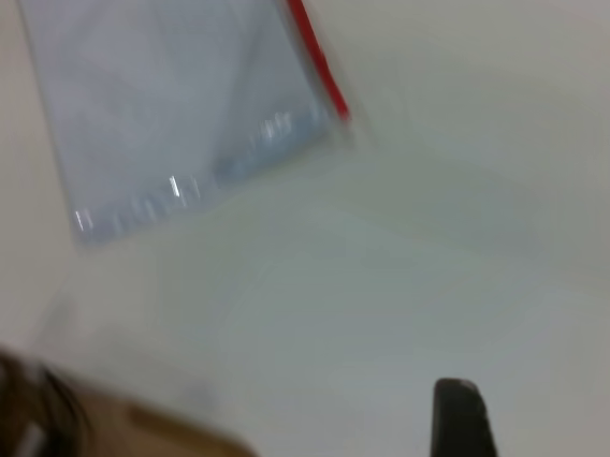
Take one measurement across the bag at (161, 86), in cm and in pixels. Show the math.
Actual span: about 23.7 cm
Endpoints: (46, 115), (318, 48)
Span in pixels = sqrt((318 - 46)^2 + (115 - 48)^2) = 280 px
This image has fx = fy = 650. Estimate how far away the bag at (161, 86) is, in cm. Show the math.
Distance = focal length * actual span / span in pixels = 650 * 23.7 / 280 = 55.0 cm
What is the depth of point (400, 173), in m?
0.504
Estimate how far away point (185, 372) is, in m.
0.469
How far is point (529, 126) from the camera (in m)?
0.506
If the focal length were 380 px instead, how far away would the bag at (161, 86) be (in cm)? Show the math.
Distance = focal length * actual span / span in pixels = 380 * 23.7 / 280 = 32.2 cm
